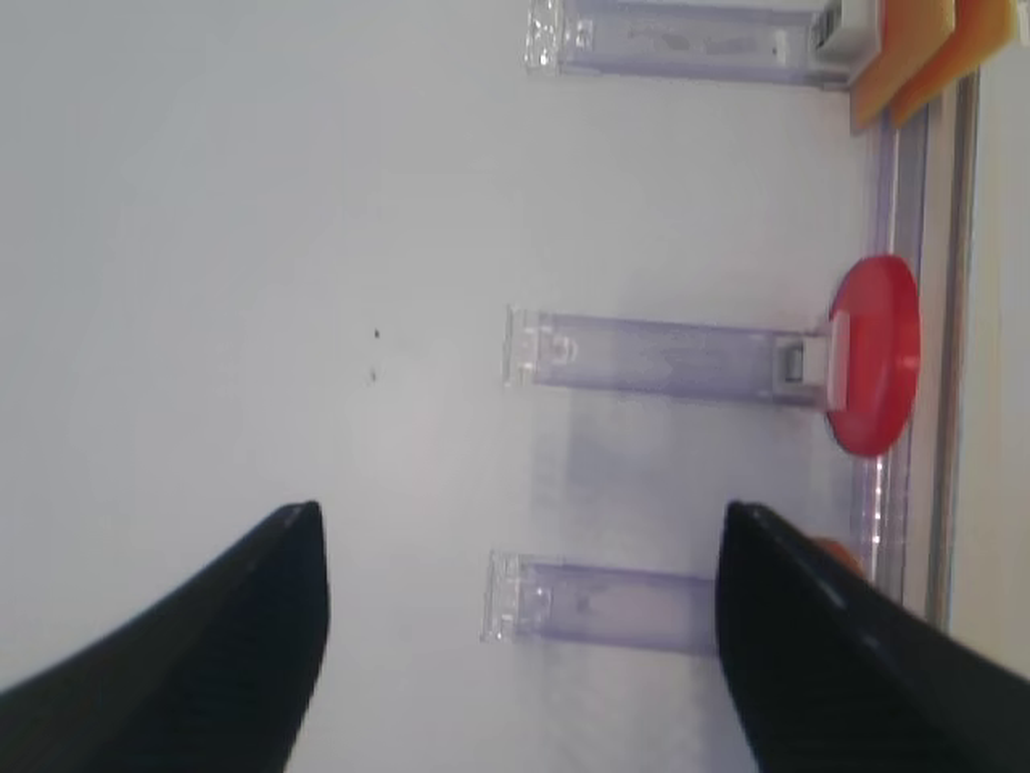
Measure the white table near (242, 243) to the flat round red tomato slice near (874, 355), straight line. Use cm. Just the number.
28.7

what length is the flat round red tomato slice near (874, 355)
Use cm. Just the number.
7.9

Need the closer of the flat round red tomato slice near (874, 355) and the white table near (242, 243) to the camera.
flat round red tomato slice

